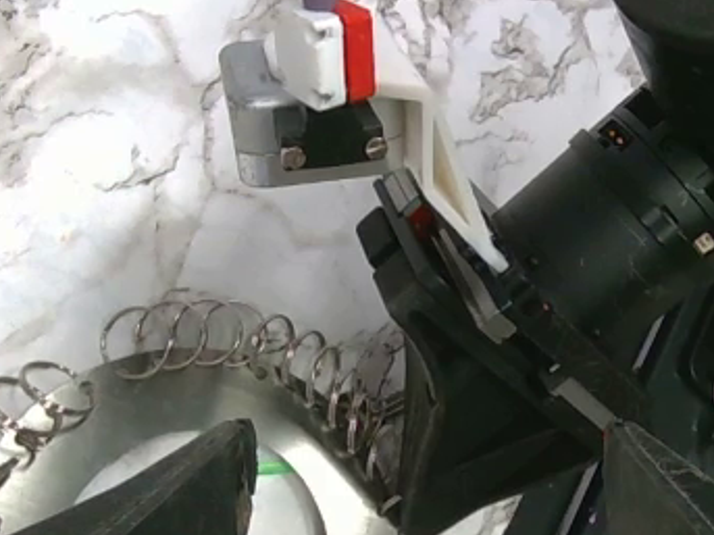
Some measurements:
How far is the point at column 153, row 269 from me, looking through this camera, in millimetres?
~280 millimetres
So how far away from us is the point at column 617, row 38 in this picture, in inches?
~17.5 inches
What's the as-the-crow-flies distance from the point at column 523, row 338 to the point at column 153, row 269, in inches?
~5.0 inches
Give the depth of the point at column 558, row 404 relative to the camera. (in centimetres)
~22.8 centimetres
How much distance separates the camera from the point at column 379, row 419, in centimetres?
~30.6 centimetres
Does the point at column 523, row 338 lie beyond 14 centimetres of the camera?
yes
